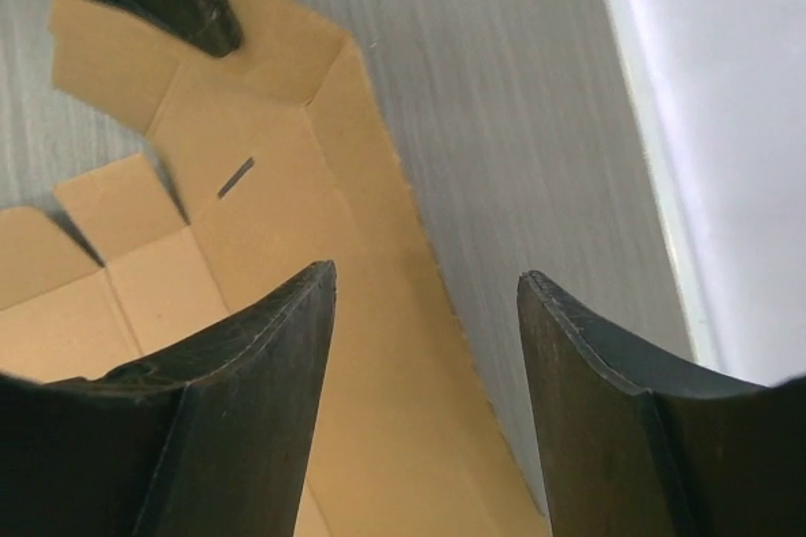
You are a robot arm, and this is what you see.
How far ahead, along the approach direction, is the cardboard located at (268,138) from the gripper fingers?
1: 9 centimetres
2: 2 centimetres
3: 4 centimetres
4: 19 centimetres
1
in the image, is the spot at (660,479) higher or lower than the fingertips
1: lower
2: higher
1
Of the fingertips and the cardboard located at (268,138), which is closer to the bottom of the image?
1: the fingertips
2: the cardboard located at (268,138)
1
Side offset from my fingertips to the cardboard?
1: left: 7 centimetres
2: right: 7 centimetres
1
